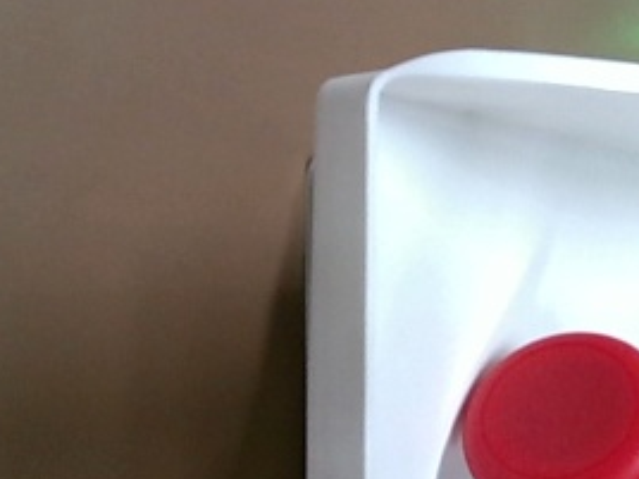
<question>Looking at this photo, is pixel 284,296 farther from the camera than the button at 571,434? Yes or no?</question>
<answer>Yes.</answer>
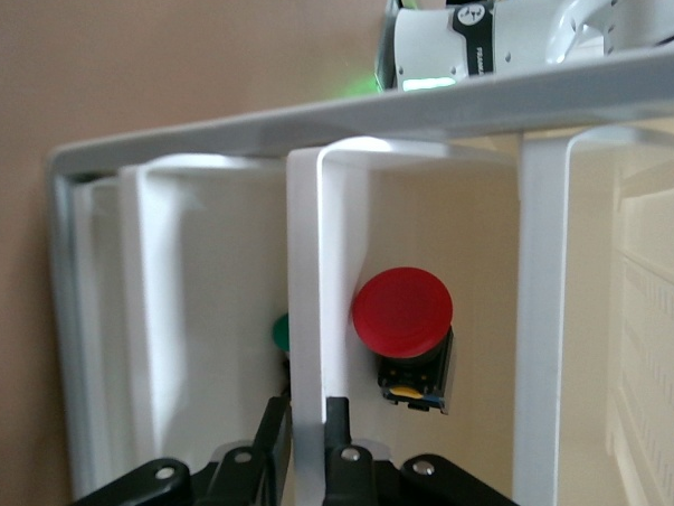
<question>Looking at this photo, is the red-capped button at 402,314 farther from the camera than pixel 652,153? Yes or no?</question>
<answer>Yes.</answer>
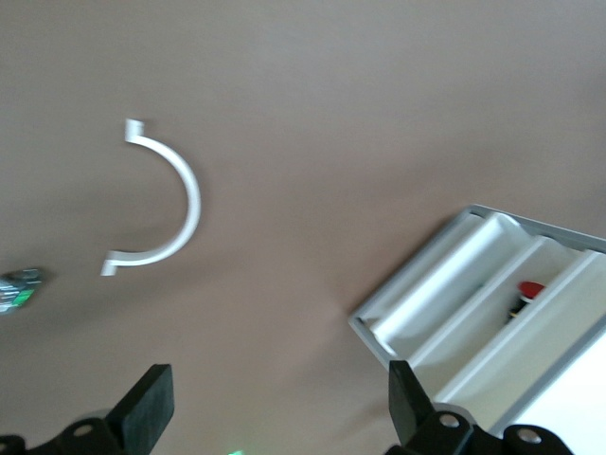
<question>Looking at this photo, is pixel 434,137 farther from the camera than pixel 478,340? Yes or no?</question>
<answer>Yes.</answer>
